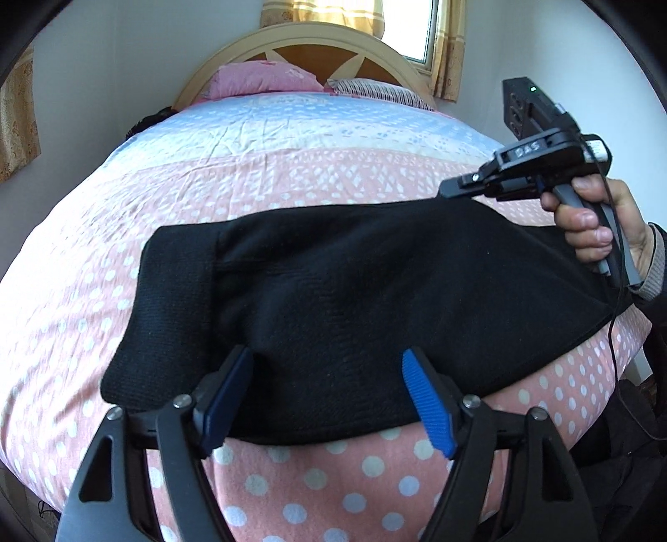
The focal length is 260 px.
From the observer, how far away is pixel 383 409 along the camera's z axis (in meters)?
0.11

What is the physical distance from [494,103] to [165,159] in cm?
260.3

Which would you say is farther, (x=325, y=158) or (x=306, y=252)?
(x=325, y=158)

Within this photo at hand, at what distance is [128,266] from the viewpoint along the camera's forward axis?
0.519ft

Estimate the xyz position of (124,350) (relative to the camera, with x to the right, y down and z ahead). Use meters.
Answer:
(-0.106, 0.035, 0.101)

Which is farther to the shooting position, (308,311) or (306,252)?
(306,252)

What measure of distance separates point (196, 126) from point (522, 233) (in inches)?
27.35

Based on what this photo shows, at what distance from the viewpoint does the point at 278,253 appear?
0.15 meters

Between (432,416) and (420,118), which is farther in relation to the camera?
(420,118)

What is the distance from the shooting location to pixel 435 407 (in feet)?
0.24

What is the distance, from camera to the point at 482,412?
6.3cm

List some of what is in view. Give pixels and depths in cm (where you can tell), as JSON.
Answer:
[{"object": "wooden headboard", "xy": [308, 42]}, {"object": "black pants", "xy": [333, 299], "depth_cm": 13.7}, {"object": "pink dotted bedspread", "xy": [354, 479], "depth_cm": 8.7}]

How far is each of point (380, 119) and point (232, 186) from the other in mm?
603

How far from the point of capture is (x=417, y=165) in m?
0.35

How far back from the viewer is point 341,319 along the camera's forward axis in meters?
0.13

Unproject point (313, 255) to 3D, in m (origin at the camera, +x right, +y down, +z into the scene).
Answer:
(-0.008, -0.018, 0.155)

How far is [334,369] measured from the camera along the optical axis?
11.6cm

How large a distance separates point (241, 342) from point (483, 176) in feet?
0.73
